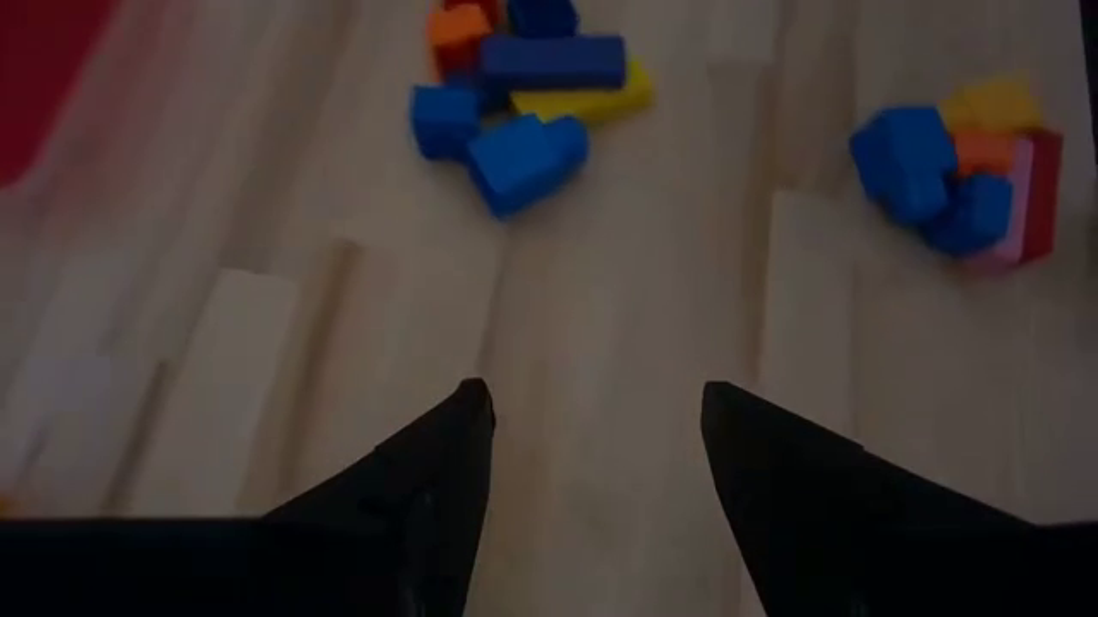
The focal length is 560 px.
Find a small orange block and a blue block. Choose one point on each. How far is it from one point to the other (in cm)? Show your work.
Small orange block: at (458, 28), depth ≈ 28.5 cm
Blue block: at (573, 62), depth ≈ 28.9 cm
Difference across the image ≈ 6.2 cm
Depth difference = 28.9 - 28.5 = 0.4 cm
Straight-line distance = √(difference across the image² + depth difference²) = √(6.2² + 0.4²) = 6.2 cm
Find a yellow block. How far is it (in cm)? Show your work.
Position in the image: (992, 105)
Opposite edges: (942, 104), (1037, 104)
Apparent size = 1037 - 942 = 95 px
Actual size ≈ 5.2 cm
Depth = focal length · actual size / apparent size = 560 · 5.2 / 95 = 30.7 cm
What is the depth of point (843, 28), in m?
0.348
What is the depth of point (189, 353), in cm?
26.1
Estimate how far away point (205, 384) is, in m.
0.258
